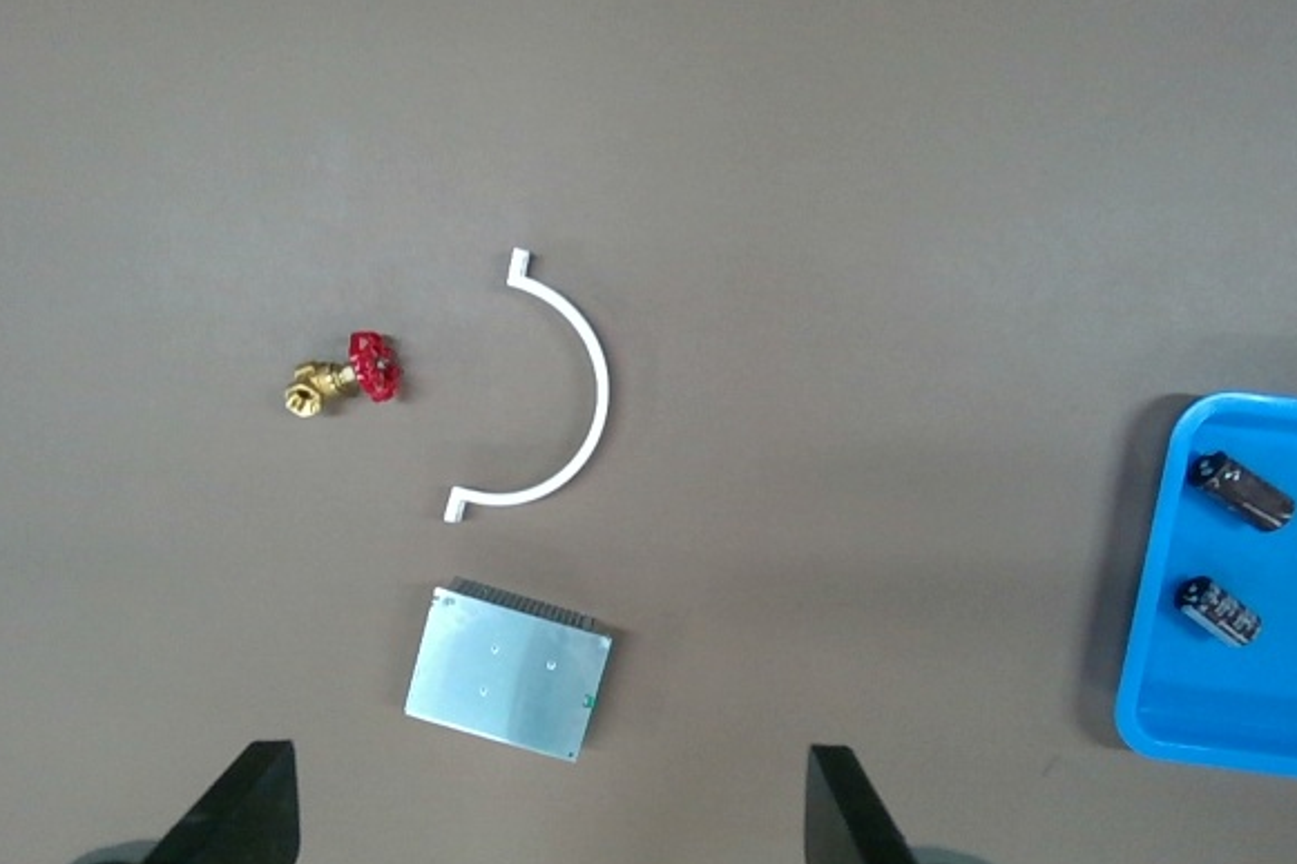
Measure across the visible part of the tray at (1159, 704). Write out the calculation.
Physical span ~ 26.5 cm
Edge pixels: (1213, 396), (1213, 766)
Span in pixels = 766 - 396 = 370 px
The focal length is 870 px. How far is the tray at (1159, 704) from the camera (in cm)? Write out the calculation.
Distance from the camera = focal length * physical span / span in pixels = 870 * 26.5 / 370 = 62.3 cm
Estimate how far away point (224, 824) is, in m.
0.122
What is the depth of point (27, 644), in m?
0.670
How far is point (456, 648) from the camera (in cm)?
61.6
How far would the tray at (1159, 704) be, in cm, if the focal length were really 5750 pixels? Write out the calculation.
Distance from the camera = focal length * physical span / span in pixels = 5750 * 26.5 / 370 = 411.8 cm
